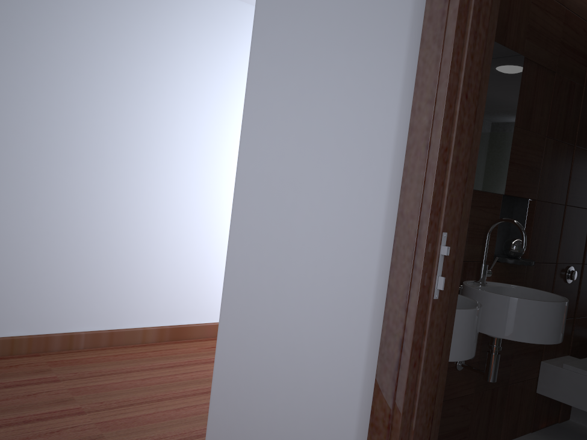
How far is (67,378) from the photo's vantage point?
2.91m

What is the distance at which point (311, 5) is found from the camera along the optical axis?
4.82ft

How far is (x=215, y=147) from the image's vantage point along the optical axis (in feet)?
12.6

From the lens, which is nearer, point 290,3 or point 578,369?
point 290,3

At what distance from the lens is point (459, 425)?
2.48 m

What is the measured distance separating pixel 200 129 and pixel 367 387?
9.37ft

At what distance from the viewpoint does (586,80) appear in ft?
9.32

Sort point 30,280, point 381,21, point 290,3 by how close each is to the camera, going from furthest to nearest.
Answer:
point 30,280 → point 290,3 → point 381,21

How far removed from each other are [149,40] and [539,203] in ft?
8.34

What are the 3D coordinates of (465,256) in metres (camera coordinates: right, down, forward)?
(0.76, 0.16, 2.35)

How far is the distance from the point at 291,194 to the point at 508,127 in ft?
4.62

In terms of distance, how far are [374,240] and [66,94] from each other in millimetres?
2612

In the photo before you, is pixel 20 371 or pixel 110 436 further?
pixel 20 371

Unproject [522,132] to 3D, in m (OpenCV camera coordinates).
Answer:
(1.08, -0.41, 2.52)

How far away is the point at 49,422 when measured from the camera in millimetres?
2392

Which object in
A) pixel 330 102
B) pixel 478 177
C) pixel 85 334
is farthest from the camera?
pixel 85 334

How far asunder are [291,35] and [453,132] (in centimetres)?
67

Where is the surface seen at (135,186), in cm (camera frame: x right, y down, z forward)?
(-104, -22, 352)

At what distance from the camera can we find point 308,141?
1.44 m

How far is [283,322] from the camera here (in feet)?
4.86

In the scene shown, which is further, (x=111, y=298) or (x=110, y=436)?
(x=111, y=298)

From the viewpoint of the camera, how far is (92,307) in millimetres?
3434

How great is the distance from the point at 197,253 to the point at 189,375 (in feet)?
3.21
